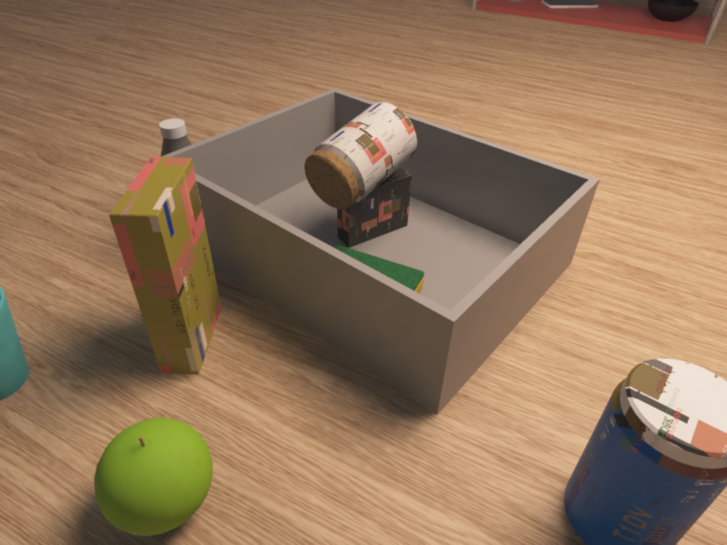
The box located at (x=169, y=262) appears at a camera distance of 432mm.
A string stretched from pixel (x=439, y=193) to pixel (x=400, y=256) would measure 131mm.
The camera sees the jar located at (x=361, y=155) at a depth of 571mm.
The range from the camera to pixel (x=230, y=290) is 618mm.
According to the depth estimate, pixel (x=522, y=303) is 561mm from the camera.
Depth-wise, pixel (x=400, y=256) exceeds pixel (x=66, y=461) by 223mm.
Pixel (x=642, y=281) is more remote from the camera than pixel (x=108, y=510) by 284mm.
